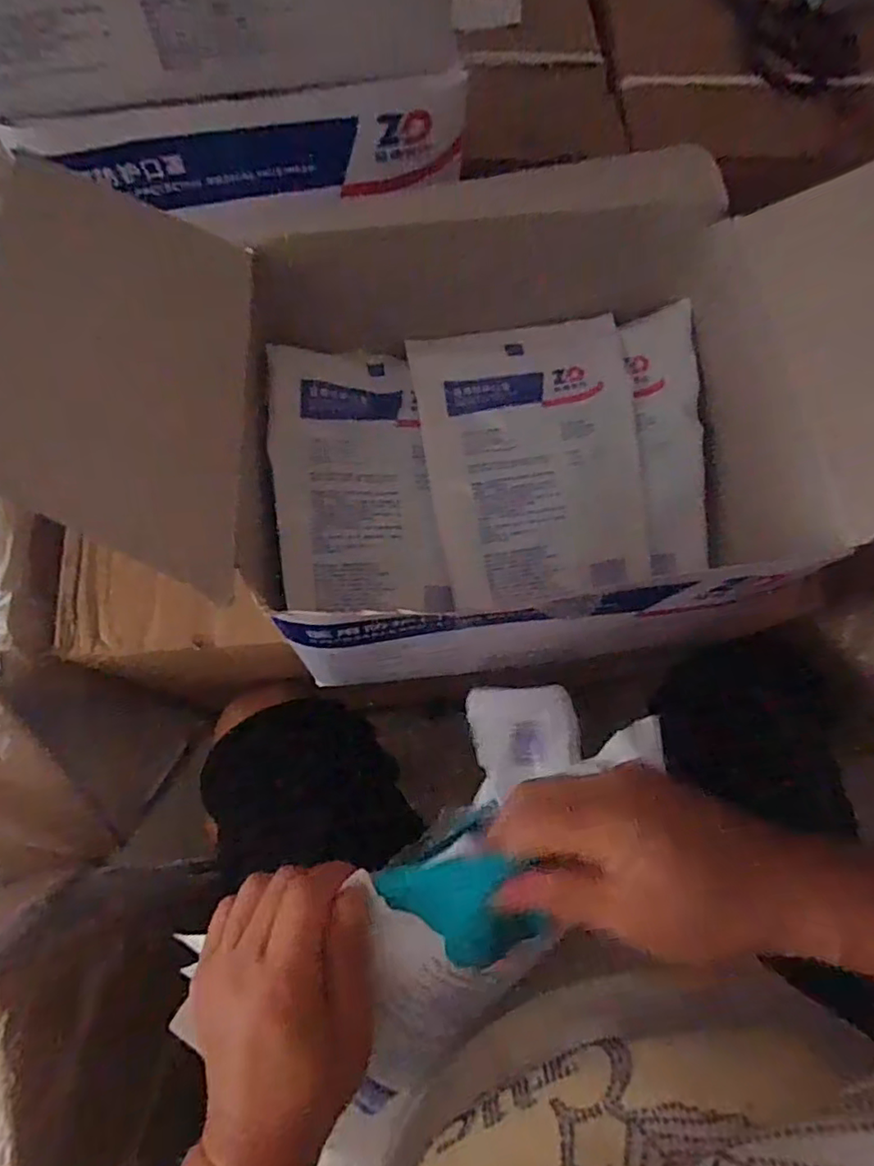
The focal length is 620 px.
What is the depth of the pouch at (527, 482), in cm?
37.6
